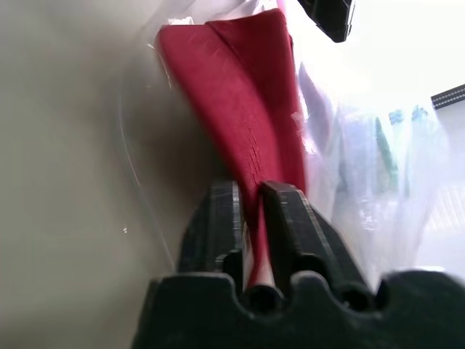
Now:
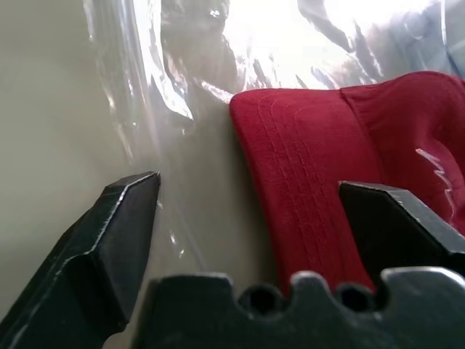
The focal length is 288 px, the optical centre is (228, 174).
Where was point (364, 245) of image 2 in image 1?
on the gripper
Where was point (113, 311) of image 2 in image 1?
on the gripper
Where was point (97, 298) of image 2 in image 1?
on the gripper
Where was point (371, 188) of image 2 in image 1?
on the gripper
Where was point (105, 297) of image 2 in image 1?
on the gripper
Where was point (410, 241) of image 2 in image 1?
on the gripper
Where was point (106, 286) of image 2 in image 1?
on the gripper
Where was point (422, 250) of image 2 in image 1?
on the gripper
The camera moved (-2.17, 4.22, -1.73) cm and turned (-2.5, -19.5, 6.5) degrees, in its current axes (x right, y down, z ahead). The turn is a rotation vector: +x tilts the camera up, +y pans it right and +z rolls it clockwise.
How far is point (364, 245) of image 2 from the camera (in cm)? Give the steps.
In image 1: it moves with the camera, so can't triangulate
Depth ≈ 8.5 cm
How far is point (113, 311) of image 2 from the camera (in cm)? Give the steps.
In image 1: it moves with the camera, so can't triangulate
Depth ≈ 6.5 cm
